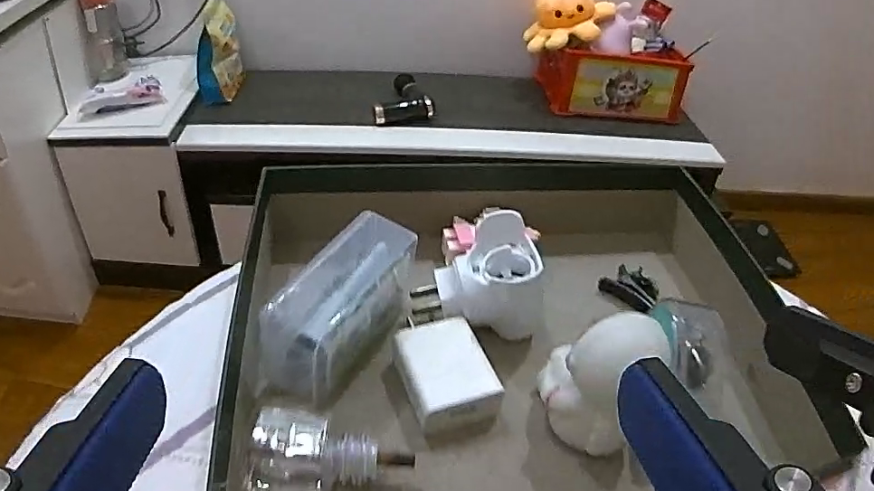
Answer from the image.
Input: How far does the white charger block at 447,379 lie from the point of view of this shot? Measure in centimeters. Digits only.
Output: 24.8
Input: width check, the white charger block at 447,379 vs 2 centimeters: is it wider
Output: Yes
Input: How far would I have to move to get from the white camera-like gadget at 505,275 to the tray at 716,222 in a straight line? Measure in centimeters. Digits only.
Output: 14.9
